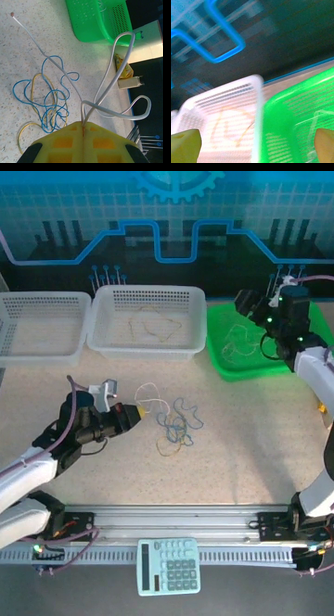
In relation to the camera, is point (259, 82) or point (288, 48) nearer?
point (259, 82)

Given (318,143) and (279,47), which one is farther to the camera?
(279,47)

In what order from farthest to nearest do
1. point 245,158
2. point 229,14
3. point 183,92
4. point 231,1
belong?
point 183,92 → point 245,158 → point 229,14 → point 231,1

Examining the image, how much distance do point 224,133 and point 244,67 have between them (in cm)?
22.5

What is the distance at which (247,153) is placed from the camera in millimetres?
376

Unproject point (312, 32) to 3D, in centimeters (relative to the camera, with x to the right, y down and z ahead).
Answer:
(14.6, -12.0, 34.9)

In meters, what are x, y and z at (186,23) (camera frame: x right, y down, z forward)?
(-0.161, -0.143, 0.355)

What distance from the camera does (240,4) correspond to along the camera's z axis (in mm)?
309

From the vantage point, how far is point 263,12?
0.320m

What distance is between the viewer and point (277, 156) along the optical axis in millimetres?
273

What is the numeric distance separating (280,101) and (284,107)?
0.72 inches

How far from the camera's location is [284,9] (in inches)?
12.24

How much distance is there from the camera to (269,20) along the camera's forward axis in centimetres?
33.3

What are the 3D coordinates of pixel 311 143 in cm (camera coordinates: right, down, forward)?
(12.5, 13.2, 30.0)

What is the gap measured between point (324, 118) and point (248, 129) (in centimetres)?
20.9

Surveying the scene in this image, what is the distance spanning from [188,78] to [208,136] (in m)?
0.223

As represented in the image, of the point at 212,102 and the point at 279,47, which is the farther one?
the point at 212,102

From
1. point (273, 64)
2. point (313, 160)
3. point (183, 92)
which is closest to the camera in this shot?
point (313, 160)

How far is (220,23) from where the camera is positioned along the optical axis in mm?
349

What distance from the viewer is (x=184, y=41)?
0.399 metres

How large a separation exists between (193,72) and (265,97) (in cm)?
26.5

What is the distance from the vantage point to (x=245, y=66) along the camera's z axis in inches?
18.07

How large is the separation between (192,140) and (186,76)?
1.597 ft
